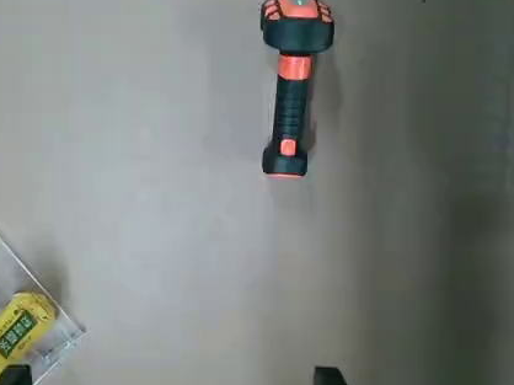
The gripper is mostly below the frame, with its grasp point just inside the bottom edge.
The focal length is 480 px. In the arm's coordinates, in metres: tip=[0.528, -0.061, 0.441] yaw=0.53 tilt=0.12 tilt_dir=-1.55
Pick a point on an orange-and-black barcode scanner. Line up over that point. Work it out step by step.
Orange-and-black barcode scanner: pixel (295, 21)
Going straight down, the gripper lands at: (220, 178)
Gap right in the image ~ 0.075 m
Gap up in the image ~ 0.164 m
Image right, in the arm's axes = (cos(yaw), sin(yaw)) = (cos(0.53), sin(0.53)) = (0.863, 0.506)
Image up, in the arm's axes = (-sin(yaw), cos(yaw)) = (-0.506, 0.863)
Move = gap right * image right + gap up * image up = 0.075 * (0.863, 0.506) + 0.164 * (-0.506, 0.863) = (-0.018, 0.179) m
New position = tip + move = (0.528, -0.061) + (-0.018, 0.179) = (0.510, 0.118) m
Length of the move = sqrt((-0.018)**2 + 0.179**2) = 0.180 m
Lined up to begin with (within 0.02 m)? 0.180 >= 0.02, so no
